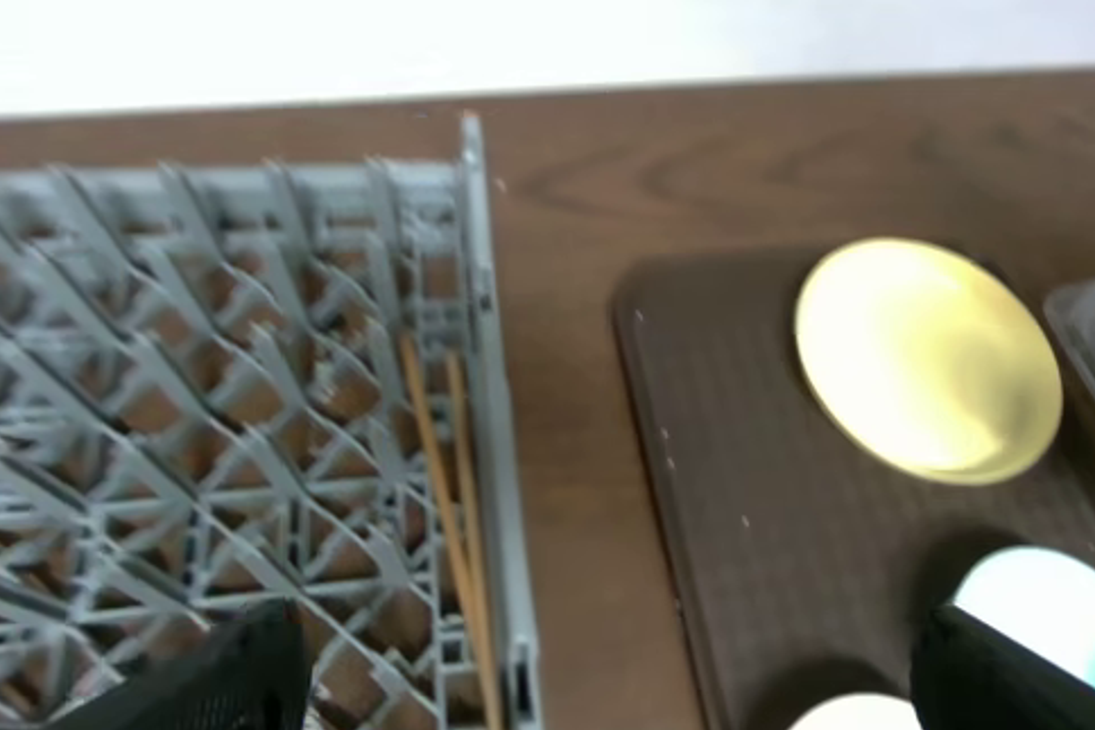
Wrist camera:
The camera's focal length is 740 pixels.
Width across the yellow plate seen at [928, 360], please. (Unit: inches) 7.4 inches
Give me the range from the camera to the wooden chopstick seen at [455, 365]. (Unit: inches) 17.5 inches
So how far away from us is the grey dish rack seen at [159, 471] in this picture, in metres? 0.380 metres
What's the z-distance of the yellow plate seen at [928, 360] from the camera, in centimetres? 50.4 centimetres
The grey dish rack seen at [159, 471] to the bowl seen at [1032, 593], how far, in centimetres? 47.7 centimetres
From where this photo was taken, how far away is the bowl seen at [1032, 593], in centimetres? 40.7 centimetres
